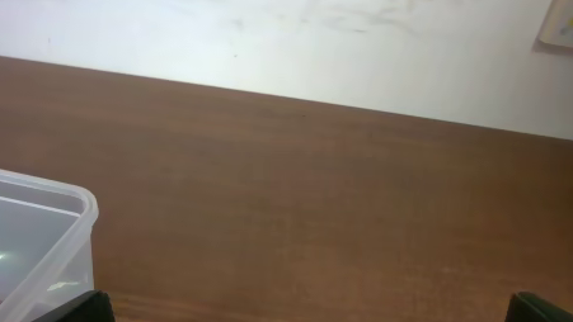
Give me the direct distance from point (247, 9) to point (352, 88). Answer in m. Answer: 0.187 meters
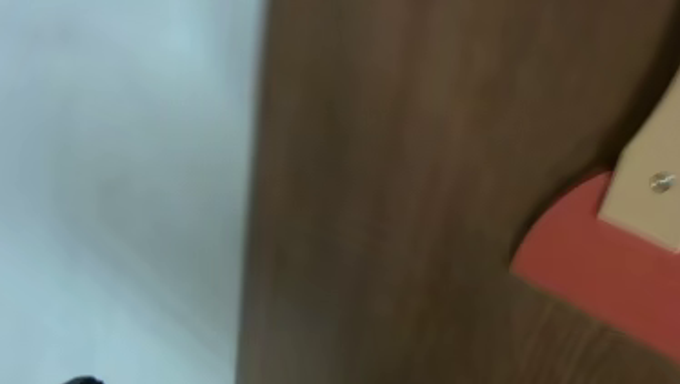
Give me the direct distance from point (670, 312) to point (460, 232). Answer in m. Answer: 0.108 meters
